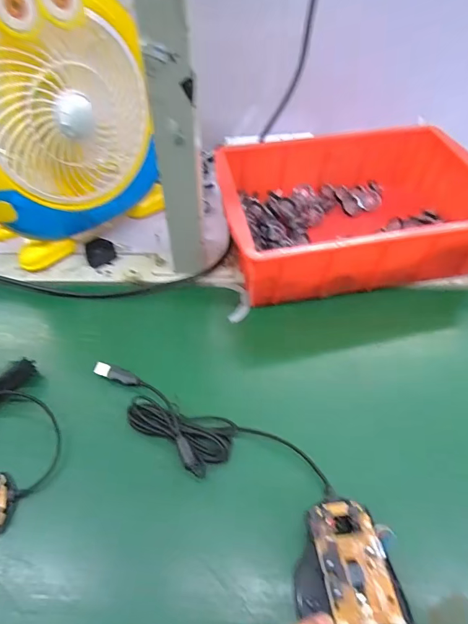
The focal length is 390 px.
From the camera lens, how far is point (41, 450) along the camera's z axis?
322 mm

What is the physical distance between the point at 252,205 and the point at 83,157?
0.678 feet

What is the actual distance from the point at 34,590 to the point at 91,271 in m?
0.341

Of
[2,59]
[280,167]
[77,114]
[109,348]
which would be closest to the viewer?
[2,59]

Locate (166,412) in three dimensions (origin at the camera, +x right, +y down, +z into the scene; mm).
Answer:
(-61, 91, 339)

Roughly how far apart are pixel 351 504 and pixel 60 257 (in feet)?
1.434

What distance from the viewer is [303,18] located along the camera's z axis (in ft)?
1.471

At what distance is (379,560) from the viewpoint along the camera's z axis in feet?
0.891

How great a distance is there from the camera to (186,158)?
36.8 cm

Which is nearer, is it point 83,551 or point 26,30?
point 83,551

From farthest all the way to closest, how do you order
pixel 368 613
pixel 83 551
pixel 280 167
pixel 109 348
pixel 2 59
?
pixel 109 348 → pixel 280 167 → pixel 2 59 → pixel 83 551 → pixel 368 613

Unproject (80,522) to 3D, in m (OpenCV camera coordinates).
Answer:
(-0.127, 0.175, 0.302)

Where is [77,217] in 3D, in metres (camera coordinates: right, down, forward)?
(-0.197, -0.117, 0.487)

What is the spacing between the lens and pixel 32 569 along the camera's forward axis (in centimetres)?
26.8

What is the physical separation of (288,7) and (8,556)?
0.591 metres

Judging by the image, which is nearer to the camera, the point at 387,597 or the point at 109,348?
the point at 387,597

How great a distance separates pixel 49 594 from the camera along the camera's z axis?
0.261 m

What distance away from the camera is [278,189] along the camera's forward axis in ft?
1.767

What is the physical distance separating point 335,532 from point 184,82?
1.198 feet

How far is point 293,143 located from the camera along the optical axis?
52.2 centimetres

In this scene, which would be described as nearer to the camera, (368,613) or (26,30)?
(368,613)

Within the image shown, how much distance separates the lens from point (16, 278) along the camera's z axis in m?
0.460

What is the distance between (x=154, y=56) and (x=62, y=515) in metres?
0.366
